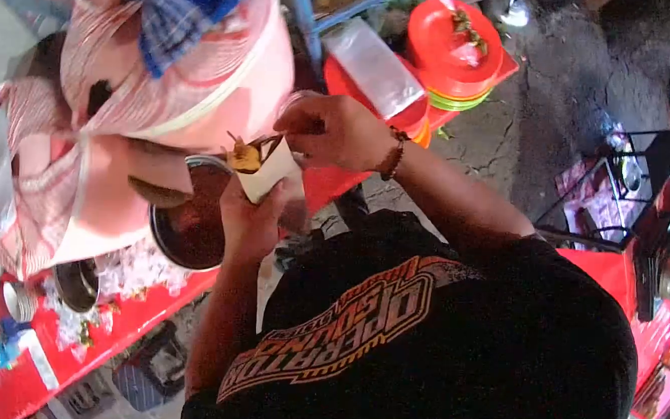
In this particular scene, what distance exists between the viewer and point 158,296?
0.797 metres

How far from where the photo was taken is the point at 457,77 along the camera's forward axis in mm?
620

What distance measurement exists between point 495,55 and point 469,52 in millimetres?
173

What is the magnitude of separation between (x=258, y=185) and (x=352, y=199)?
42.96 inches

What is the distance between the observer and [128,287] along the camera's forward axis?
2.126 ft

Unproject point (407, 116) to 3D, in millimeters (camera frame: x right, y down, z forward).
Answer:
(138, -177, 557)

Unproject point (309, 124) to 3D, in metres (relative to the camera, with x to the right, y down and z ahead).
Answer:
(-0.029, -0.097, 0.343)

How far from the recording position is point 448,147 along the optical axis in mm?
1374

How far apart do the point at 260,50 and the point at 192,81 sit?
0.371 ft

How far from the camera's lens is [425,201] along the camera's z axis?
35.6 cm

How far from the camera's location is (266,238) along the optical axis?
0.364 meters

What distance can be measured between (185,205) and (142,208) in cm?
10.4

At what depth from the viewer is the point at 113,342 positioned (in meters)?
0.736

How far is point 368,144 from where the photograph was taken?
33.3 centimetres

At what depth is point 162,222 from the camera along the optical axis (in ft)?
2.003

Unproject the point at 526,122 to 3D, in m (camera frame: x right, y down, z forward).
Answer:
(1.051, -0.474, 1.408)
